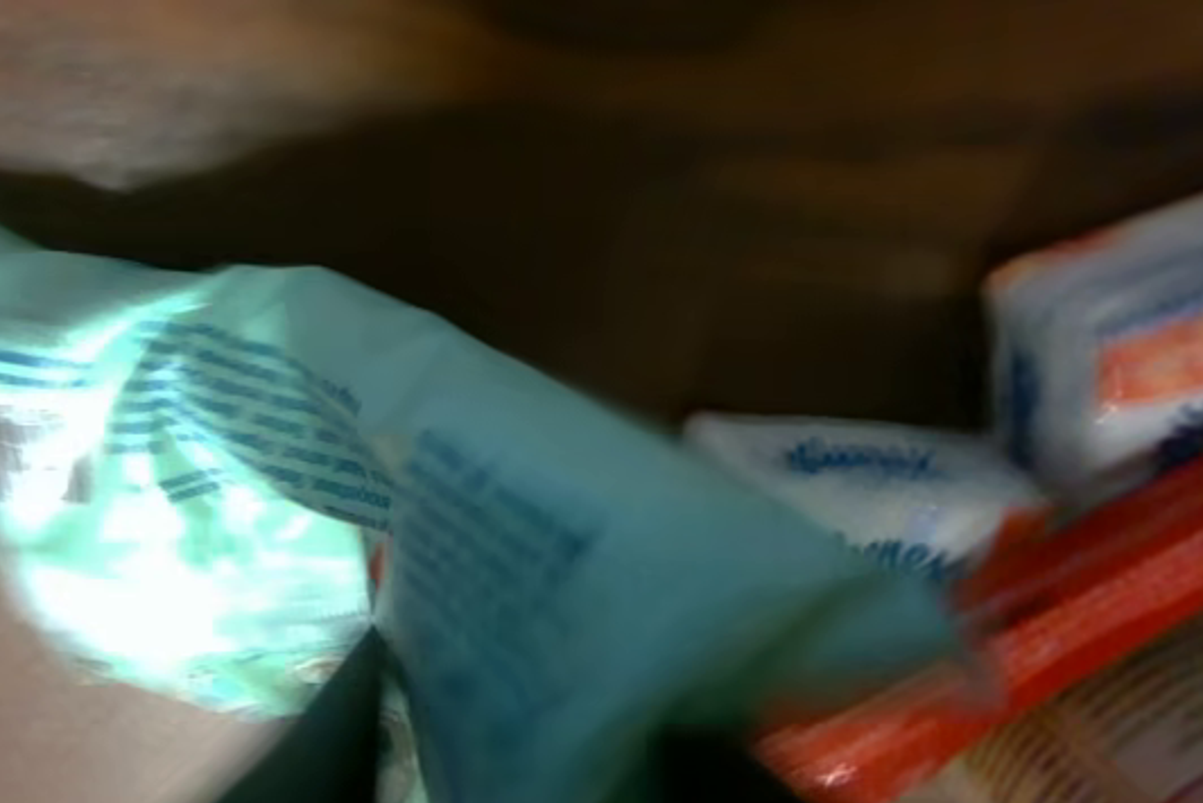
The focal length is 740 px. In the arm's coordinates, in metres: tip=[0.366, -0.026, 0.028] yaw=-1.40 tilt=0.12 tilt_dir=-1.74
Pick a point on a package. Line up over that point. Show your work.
Package: pixel (1106, 306)
Where the gripper would land: (471, 503)
Gap right in the image ≈ 0.083 m
Gap up in the image ≈ 0.042 m
Image right, in the arm's axes = (cos(yaw), sin(yaw)) = (cos(-1.40), sin(-1.40)) = (0.170, -0.985)
Image up, in the arm's axes = (-sin(yaw), cos(yaw)) = (0.985, 0.170)
Move = gap right * image right + gap up * image up = 0.083 * (0.170, -0.985) + 0.042 * (0.985, 0.170) = (0.055, -0.075) m
Goal = tip + move = (0.366, -0.026) + (0.055, -0.075) = (0.421, -0.101) m
Length of the move = sqrt(0.055^2 + (-0.075)^2) = 0.093 m
Lined up to begin with (within 0.02 m)? 0.093 >= 0.02, so no
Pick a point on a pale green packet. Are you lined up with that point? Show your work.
Pale green packet: pixel (243, 417)
Where the gripper would land: (471, 503)
Gap right in the image ≈ -0.030 m
Gap up in the image ≈ 0.030 m
Image right, in the arm's axes = (cos(yaw), sin(yaw)) = (cos(-1.40), sin(-1.40)) = (0.170, -0.985)
Image up, in the arm's axes = (-sin(yaw), cos(yaw)) = (0.985, 0.170)
Move = gap right * image right + gap up * image up = -0.030 * (0.170, -0.985) + 0.030 * (0.985, 0.170) = (0.024, 0.035) m
Goal = tip + move = (0.366, -0.026) + (0.024, 0.035) = (0.390, 0.009) m
Length of the move = sqrt(0.024^2 + 0.035^2) = 0.042 m
Lined up (within 0.02 m)? 0.042 >= 0.02, so no
